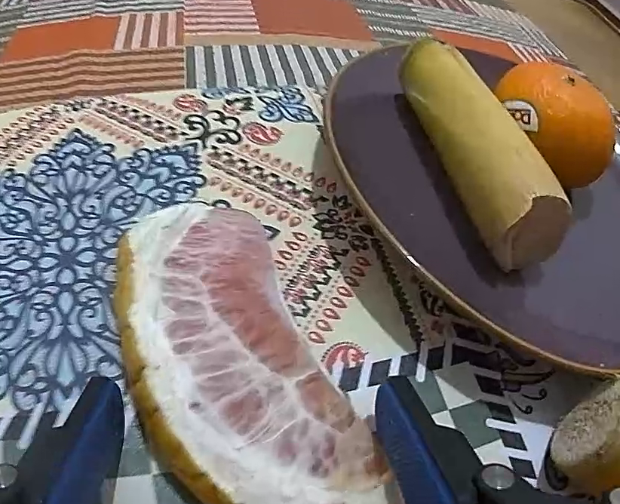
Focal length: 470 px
Q1. Work out how far the patchwork mat at x=220, y=5 is from the orange at x=556, y=129.
A1. 65 centimetres.

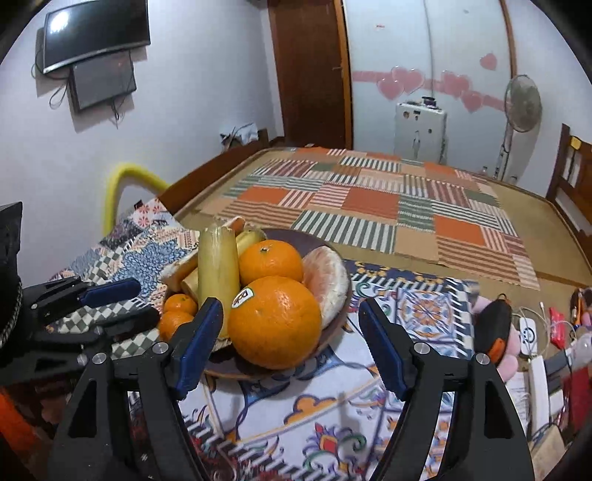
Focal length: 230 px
Q2. Work out how far the yellow tube at x=113, y=191 is from the big orange at x=276, y=322.
A2. 136 centimetres.

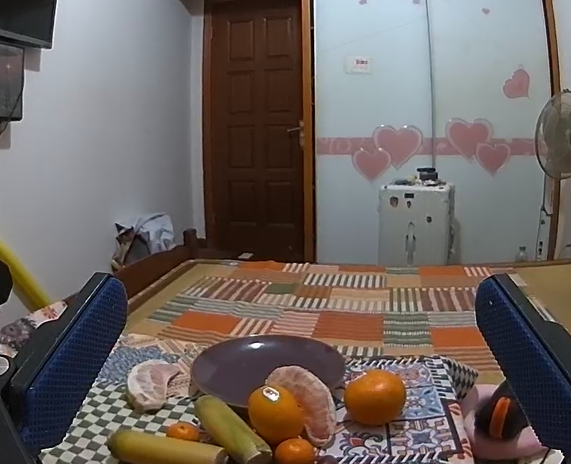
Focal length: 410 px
Q3. Work out how far pixel x=357, y=226 is from the orange-and-black headset at x=500, y=413.
A3. 195 centimetres.

